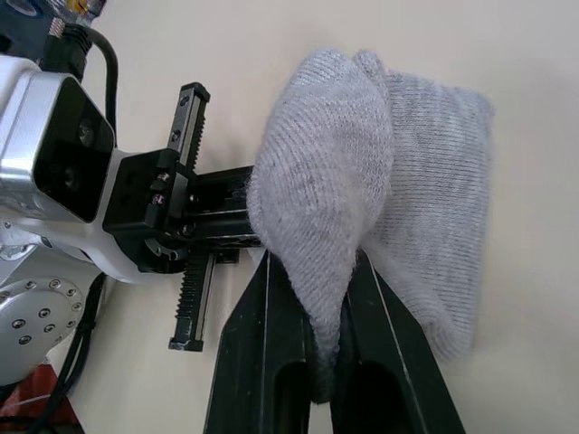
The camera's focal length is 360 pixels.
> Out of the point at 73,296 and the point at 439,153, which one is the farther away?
the point at 73,296
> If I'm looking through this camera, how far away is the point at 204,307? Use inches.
approx. 6.3 inches
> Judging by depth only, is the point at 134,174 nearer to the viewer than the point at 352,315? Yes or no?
no
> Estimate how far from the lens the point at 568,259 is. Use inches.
approx. 4.0 inches
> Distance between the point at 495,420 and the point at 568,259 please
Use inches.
approx. 2.0 inches
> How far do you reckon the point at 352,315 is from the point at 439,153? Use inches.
approx. 3.1 inches
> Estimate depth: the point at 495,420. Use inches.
approx. 4.0 inches
